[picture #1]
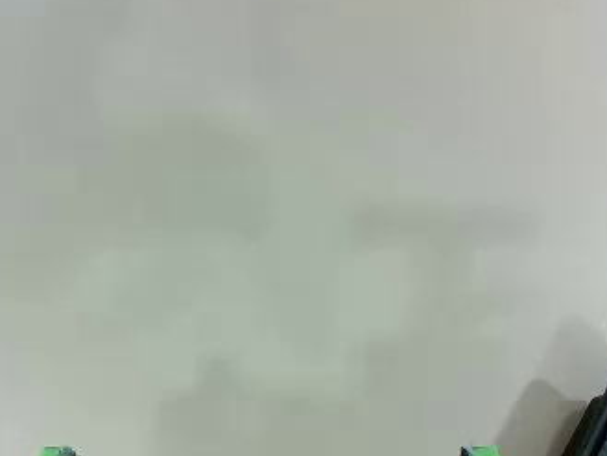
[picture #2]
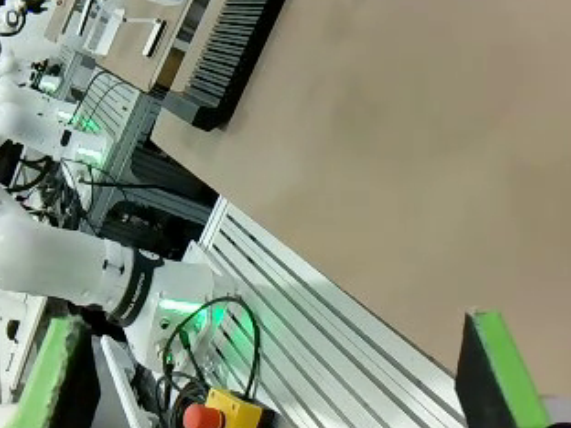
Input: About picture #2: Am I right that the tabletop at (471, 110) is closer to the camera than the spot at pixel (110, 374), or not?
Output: Yes
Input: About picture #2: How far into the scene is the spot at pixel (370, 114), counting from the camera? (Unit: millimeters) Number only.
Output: 620
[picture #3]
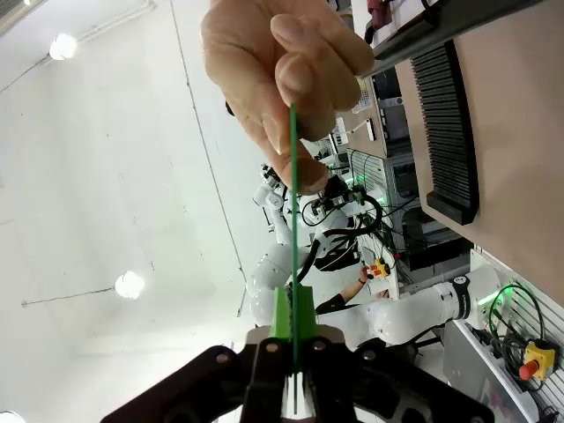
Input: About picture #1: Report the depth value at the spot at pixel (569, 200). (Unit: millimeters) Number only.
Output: 297
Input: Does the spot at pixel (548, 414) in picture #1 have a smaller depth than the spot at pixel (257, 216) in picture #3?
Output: Yes
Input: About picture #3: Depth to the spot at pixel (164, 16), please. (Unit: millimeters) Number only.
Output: 4384
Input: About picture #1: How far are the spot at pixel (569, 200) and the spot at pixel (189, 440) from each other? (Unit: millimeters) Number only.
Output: 201
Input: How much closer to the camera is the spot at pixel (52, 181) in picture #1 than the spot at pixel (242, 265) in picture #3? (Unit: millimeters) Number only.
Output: 5634
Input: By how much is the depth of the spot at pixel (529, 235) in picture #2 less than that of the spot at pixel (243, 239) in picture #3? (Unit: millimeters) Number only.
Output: 5313
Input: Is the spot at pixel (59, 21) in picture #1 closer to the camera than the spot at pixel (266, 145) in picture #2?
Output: Yes
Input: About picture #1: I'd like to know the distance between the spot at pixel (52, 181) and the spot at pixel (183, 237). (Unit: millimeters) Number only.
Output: 56
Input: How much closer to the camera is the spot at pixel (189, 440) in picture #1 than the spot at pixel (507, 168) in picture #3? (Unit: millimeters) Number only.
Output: 214
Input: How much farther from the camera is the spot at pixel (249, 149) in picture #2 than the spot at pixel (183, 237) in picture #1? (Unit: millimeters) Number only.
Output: 563
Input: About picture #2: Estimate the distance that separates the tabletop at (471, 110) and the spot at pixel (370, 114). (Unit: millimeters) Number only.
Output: 137
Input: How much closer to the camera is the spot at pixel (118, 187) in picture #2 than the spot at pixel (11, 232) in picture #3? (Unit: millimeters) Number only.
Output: 1888
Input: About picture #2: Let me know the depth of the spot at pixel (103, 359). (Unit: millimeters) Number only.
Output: 1251
